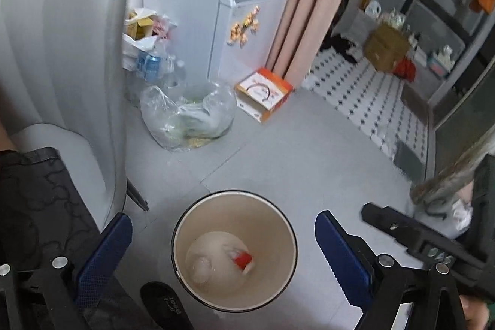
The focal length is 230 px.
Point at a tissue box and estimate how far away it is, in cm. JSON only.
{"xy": [263, 93], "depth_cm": 109.7}
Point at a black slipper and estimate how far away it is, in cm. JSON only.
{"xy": [163, 304], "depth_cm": 58.1}
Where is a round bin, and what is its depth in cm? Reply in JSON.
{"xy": [244, 214], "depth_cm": 52.2}
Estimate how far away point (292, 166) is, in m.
1.025
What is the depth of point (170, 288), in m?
0.652
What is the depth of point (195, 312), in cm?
64.0
